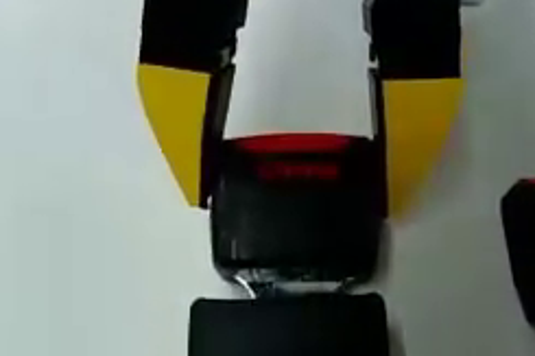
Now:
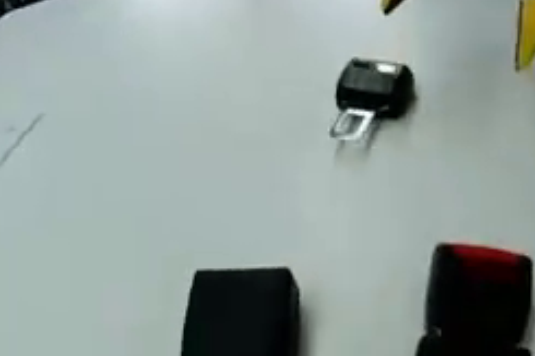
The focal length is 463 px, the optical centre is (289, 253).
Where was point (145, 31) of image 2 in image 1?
out of view
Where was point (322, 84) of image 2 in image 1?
out of view
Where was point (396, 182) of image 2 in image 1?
hidden
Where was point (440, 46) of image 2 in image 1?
out of view
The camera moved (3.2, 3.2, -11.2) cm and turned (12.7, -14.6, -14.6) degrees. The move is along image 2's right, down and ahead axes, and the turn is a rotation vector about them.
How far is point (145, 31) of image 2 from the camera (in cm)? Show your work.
Same point in image 1: out of view, so can't triangulate
Depth ≈ 51.0 cm
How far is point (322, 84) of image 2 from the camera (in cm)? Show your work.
Same point in image 1: out of view, so can't triangulate
Depth ≈ 35.9 cm
